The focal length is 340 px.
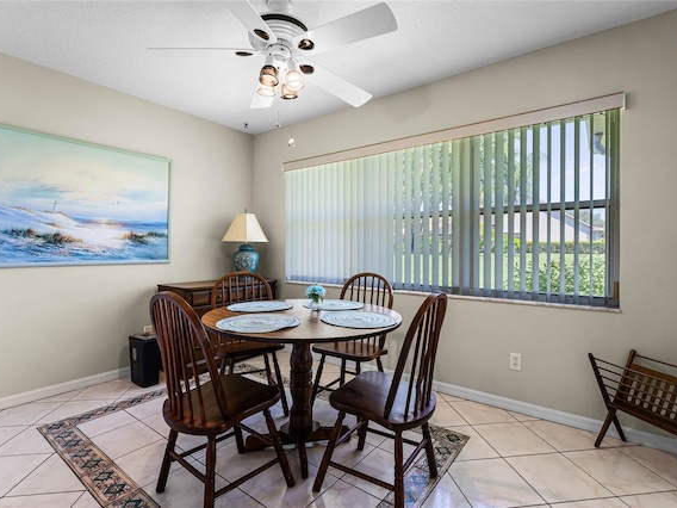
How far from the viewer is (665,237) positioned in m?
1.93

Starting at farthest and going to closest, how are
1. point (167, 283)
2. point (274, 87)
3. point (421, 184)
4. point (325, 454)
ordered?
point (167, 283)
point (421, 184)
point (274, 87)
point (325, 454)

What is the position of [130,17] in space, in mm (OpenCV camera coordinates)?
(-1249, -1425, 2074)

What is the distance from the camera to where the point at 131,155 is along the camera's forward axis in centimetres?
315

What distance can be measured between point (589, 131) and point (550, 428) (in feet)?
6.41

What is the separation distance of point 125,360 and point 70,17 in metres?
2.66

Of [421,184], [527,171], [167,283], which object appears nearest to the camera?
[527,171]

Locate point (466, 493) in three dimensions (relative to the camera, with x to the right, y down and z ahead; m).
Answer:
(0.61, 1.13, 1.59)

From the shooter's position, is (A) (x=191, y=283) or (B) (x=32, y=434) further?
(A) (x=191, y=283)

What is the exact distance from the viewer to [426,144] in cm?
283

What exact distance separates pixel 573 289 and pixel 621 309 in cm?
28

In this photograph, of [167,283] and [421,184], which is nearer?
[421,184]

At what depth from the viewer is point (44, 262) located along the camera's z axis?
268cm

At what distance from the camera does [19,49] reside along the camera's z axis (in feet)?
8.00

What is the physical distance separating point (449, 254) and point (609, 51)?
164cm

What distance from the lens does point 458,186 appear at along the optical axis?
2.71m

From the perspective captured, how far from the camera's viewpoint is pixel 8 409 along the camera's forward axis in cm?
249

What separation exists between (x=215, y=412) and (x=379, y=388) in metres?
0.76

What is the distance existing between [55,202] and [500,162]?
11.3ft

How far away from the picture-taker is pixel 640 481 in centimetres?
166

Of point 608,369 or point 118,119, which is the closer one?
point 608,369

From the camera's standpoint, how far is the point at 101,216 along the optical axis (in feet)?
9.76

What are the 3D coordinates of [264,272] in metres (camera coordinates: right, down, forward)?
(-0.91, 0.23, 4.18)
